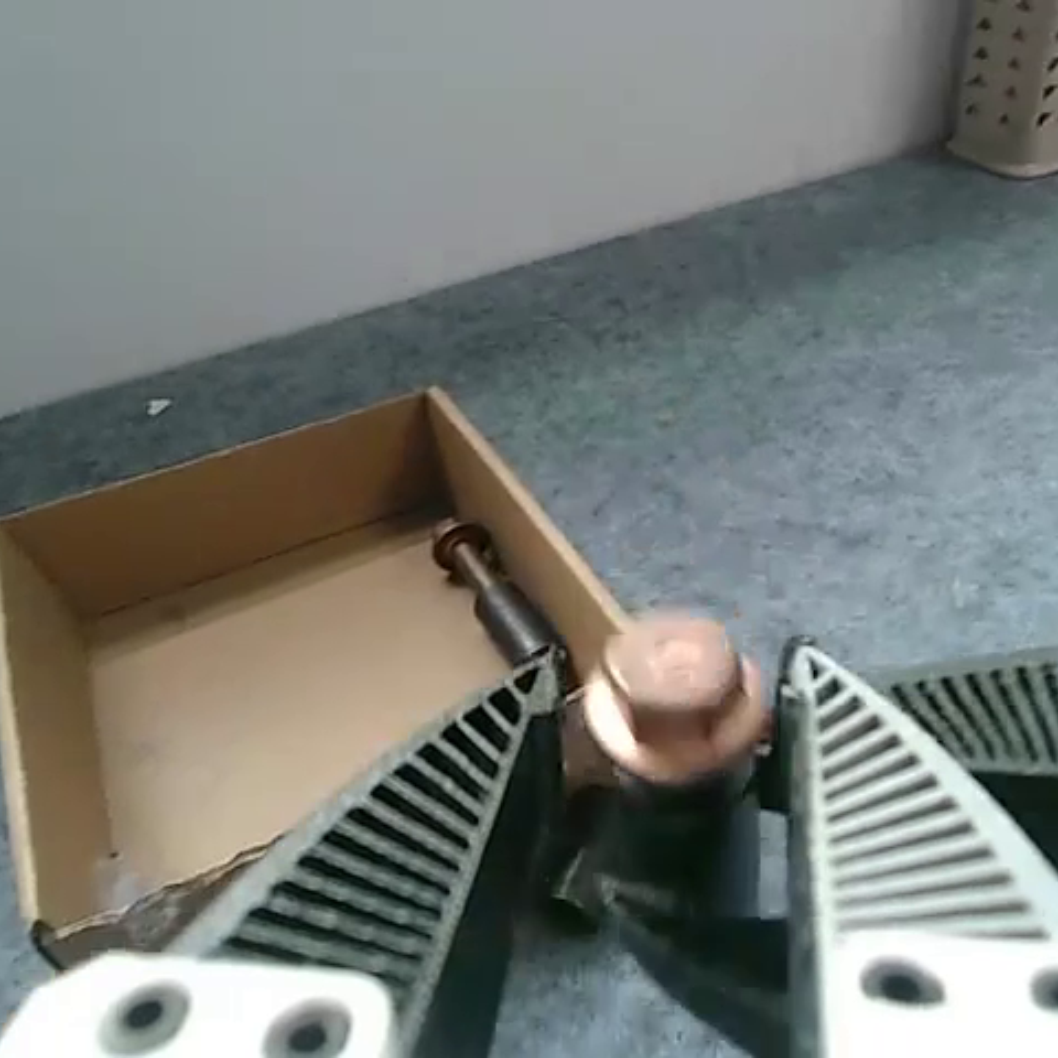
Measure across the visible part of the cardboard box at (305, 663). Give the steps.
Physical size ≈ 15.3 cm
Edge pixels: (3, 753), (595, 579)
Size in pixels = √((595 - 3)² + (753 - 579)²) = 617 px
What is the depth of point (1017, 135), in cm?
59.5
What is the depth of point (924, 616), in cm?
33.4
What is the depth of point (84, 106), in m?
0.395
